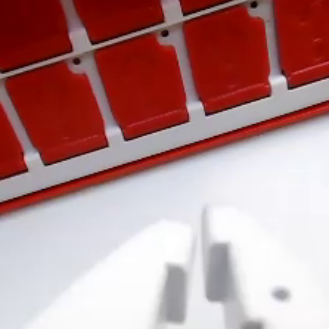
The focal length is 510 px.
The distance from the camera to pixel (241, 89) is 18.7 cm.
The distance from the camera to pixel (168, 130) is 19.1 cm.
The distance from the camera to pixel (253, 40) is 17.8 cm.
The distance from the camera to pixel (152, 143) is 19.3 cm.
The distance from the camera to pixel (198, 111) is 18.9 cm.
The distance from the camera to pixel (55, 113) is 17.9 cm.
